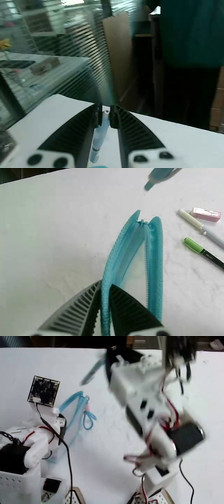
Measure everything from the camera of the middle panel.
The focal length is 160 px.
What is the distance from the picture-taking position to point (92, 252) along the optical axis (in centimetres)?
34.9

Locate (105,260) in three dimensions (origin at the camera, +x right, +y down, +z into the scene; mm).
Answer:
(-13, 18, 338)

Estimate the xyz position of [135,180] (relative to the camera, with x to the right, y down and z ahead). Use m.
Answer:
(0.060, -0.189, 0.416)

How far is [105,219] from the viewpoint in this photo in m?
0.379

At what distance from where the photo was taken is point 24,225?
391mm

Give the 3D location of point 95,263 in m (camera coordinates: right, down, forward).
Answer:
(-0.035, 0.025, 0.338)

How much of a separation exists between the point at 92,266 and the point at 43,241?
13.4 centimetres

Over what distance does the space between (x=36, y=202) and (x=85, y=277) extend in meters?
0.246

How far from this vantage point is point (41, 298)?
32.0 cm

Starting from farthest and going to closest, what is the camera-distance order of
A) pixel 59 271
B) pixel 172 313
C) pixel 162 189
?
pixel 162 189, pixel 59 271, pixel 172 313

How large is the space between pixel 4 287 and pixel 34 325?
108mm

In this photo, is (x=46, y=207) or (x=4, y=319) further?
(x=46, y=207)

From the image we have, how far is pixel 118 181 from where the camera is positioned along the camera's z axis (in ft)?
1.375

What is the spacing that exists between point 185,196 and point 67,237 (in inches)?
11.76

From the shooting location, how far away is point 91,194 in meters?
0.410

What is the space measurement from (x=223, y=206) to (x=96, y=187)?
0.309m

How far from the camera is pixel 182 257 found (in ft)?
1.079

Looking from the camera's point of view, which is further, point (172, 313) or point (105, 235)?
point (105, 235)

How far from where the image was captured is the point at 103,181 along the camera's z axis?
42.5cm

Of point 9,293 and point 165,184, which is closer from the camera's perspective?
point 9,293

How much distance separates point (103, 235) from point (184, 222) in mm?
185

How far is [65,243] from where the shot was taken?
0.363 meters

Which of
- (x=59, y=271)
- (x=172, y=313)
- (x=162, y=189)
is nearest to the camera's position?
(x=172, y=313)
